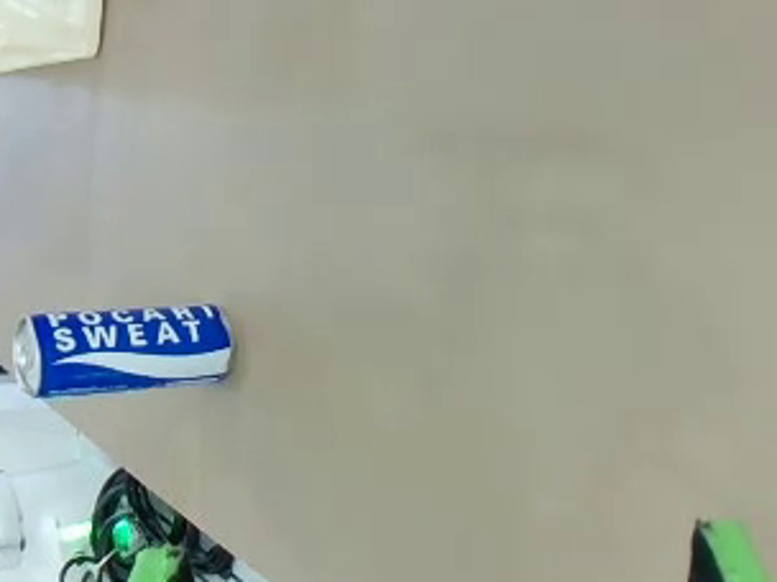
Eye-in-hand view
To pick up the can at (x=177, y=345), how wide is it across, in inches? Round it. 2 in
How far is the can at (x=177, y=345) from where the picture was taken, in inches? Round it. 21 in
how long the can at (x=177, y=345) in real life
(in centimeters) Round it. 13 cm
